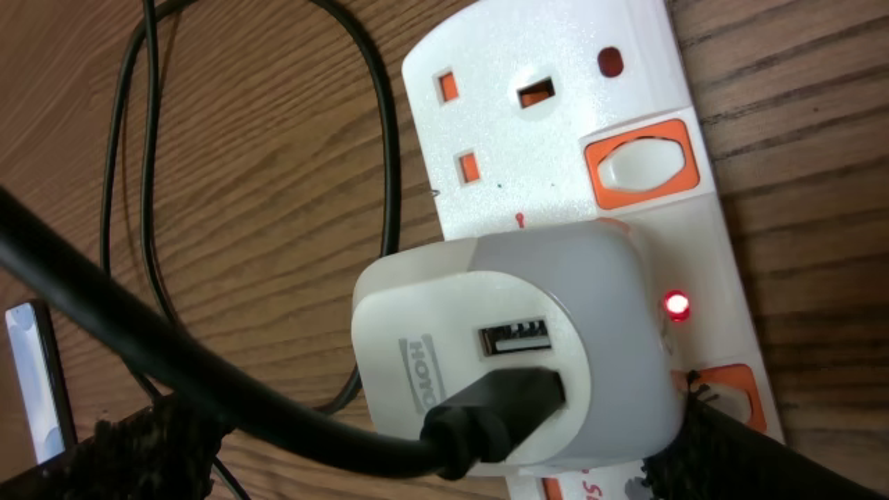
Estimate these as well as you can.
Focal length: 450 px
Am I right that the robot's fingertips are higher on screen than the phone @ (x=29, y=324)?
No.

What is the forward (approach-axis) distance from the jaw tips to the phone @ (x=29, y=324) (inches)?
8.7 inches along the approach axis.

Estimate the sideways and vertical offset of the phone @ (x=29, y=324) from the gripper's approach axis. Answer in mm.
Shift 325 millimeters to the left and 130 millimeters down.

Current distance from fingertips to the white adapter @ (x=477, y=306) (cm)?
I'd put it at 2.8 centimeters.

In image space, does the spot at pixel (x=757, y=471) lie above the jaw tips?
No.

